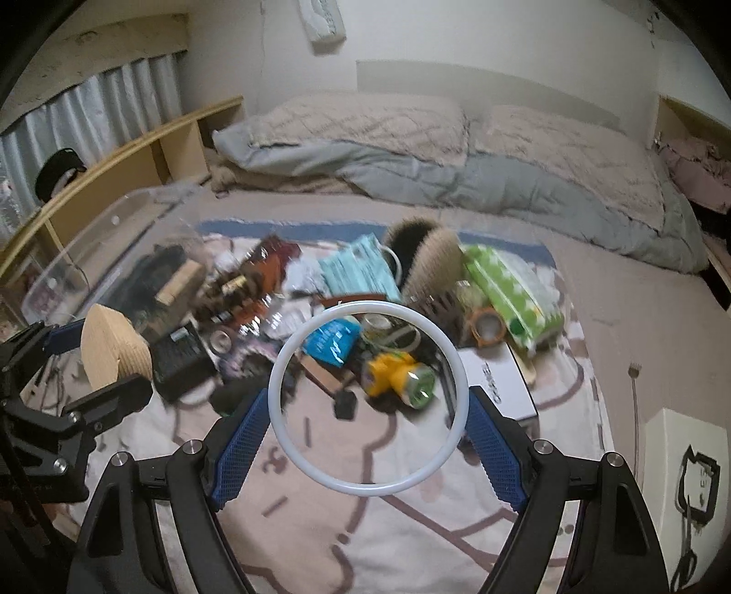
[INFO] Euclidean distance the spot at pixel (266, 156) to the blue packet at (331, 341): 0.671 metres
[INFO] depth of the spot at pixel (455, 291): 0.357 metres
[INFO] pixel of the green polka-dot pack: (507, 283)
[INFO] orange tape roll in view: yep
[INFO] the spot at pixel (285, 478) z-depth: 0.270 metres
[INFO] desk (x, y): desk not found
